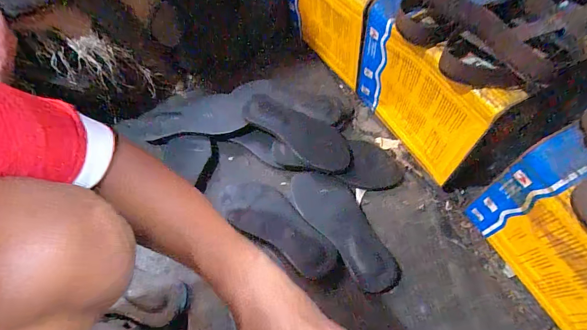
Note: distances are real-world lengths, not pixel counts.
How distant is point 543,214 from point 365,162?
287mm

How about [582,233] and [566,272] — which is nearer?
[582,233]

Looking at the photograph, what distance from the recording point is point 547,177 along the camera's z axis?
0.376 m

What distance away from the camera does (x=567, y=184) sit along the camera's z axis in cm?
34.8

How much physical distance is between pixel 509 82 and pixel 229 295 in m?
0.394

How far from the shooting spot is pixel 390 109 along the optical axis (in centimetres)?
61.4

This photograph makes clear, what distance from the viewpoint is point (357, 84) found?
26.23 inches

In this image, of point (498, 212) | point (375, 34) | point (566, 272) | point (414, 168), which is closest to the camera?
point (566, 272)

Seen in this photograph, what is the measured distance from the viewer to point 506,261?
1.695 feet

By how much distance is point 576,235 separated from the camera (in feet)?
1.192

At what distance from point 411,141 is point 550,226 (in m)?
0.258

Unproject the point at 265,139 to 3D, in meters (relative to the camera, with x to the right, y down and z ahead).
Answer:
(-0.055, -0.051, 0.646)

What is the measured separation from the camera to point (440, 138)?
1.709 ft

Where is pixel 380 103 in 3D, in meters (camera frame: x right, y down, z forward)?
(0.167, -0.119, 0.624)

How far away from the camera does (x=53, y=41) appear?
0.588 metres

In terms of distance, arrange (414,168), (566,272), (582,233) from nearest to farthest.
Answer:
(582,233)
(566,272)
(414,168)

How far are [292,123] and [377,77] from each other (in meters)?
0.184

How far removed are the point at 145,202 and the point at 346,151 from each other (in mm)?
407

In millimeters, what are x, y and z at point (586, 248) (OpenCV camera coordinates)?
(324, 92, 359)

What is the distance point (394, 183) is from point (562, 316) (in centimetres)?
29.3

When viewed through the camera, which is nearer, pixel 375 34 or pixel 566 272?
pixel 566 272

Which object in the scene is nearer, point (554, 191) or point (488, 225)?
point (554, 191)

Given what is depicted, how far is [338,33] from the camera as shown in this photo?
2.141 ft
